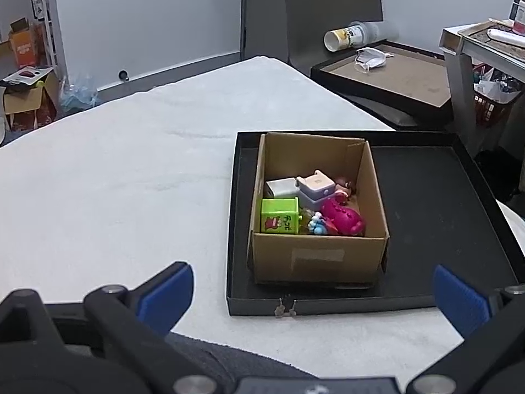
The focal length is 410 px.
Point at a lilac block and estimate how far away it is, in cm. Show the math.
Position in the image: (316, 185)
Edges: (300, 192), (331, 179)
Size in the image = sqrt((331 - 300)^2 + (192 - 179)^2) = 34 px
Physical size ≈ 4.7 cm
Depth = focal length * physical size / size in the image = 410 * 4.7 / 34 = 56.7 cm
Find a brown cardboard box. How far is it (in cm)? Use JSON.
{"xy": [320, 262], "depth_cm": 45.1}
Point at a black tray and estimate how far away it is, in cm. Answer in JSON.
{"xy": [430, 198], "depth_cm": 64.0}
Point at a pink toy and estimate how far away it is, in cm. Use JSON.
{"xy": [345, 219], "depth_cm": 53.5}
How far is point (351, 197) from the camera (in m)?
0.61
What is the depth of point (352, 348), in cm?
42.8
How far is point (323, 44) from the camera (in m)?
1.16
